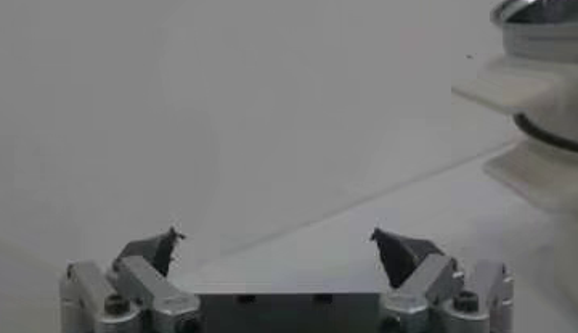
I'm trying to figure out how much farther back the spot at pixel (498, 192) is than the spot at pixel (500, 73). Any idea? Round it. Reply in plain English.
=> The depth of the spot at pixel (498, 192) exceeds that of the spot at pixel (500, 73) by 28 centimetres.
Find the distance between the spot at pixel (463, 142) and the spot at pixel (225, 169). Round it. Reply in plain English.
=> The 3D distance between the spot at pixel (463, 142) and the spot at pixel (225, 169) comes to 30 centimetres.
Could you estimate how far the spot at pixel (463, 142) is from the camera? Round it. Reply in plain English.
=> From where the picture was taken, the spot at pixel (463, 142) is about 69 centimetres away.
